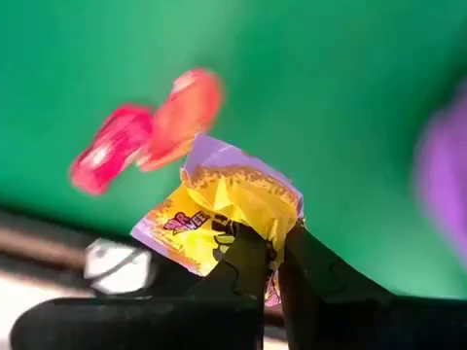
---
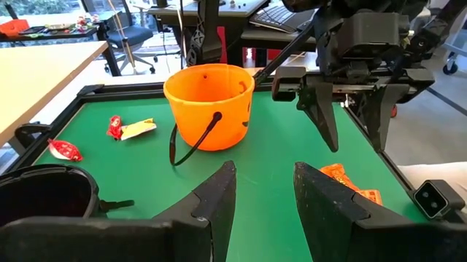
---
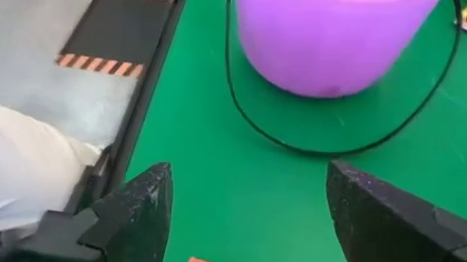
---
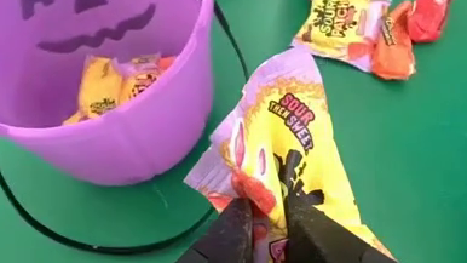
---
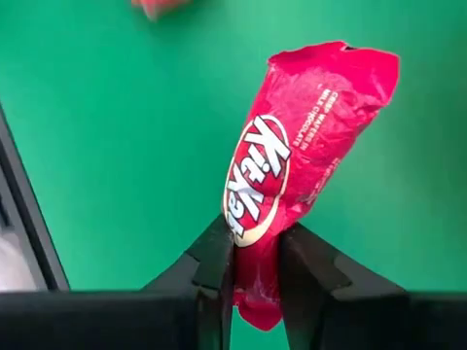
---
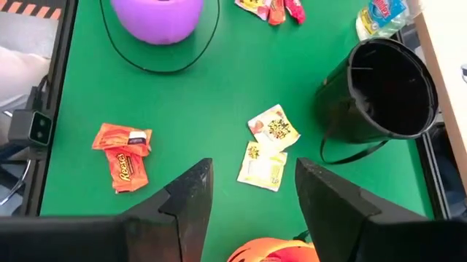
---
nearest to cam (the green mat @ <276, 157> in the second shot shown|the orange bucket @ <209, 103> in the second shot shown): the orange bucket
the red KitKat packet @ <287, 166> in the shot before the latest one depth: 3 inches
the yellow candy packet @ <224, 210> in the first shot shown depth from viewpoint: 4 inches
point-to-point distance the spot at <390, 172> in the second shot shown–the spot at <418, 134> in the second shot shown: 70 inches
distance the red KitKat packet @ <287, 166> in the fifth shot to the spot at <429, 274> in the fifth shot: 5 inches
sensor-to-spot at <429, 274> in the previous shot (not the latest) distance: 7 inches
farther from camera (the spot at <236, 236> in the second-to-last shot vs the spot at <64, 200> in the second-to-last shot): the spot at <64, 200> in the second-to-last shot
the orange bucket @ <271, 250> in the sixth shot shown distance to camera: 11 inches
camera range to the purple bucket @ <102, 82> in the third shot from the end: 14 inches
